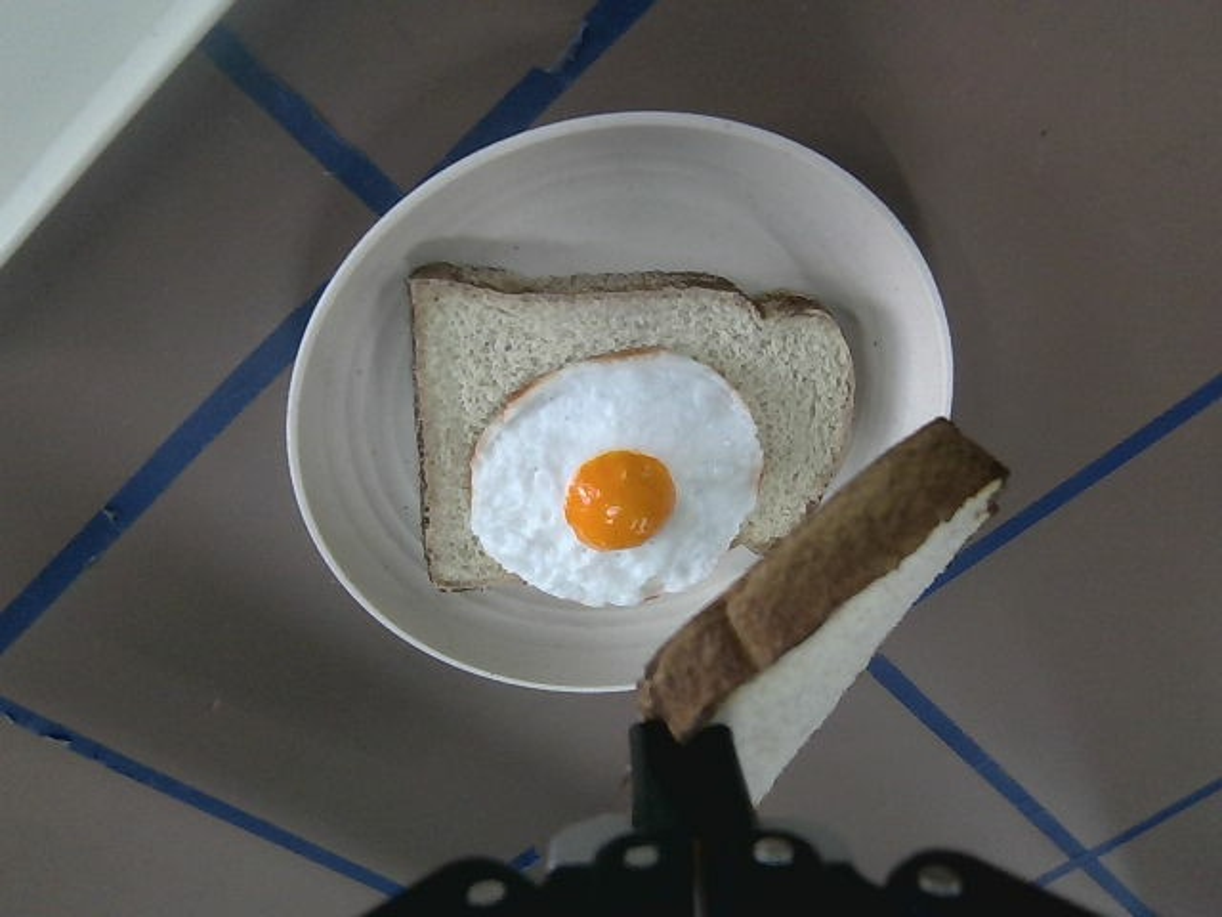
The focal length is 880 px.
does moving the plate near (634, 190) to the bread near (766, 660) mean bringing it closer to the camera or farther from the camera? Format: JSON
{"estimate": "closer"}

In the displayed image, does the bread lie down or up relative to the plate near (634, 190)? Format: JSON
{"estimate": "down"}

